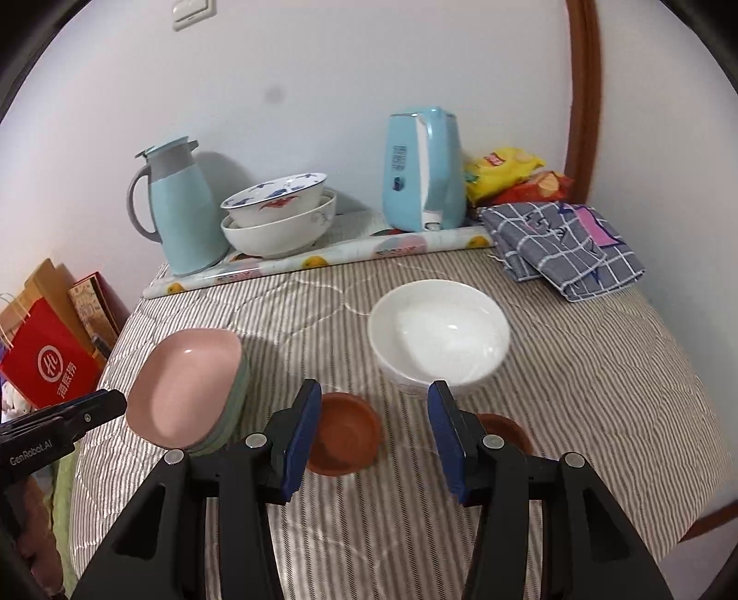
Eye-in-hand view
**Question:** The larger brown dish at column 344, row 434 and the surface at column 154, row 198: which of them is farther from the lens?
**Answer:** the surface at column 154, row 198

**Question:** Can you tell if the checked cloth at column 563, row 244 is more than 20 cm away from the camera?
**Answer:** yes

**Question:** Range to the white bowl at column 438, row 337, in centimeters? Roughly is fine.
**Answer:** 28 cm

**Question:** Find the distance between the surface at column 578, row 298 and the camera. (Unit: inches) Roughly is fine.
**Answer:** 13 in

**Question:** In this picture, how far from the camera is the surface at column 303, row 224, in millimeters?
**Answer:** 371 mm

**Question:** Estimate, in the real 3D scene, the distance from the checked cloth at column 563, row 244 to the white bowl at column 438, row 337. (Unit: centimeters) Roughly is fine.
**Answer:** 27 cm

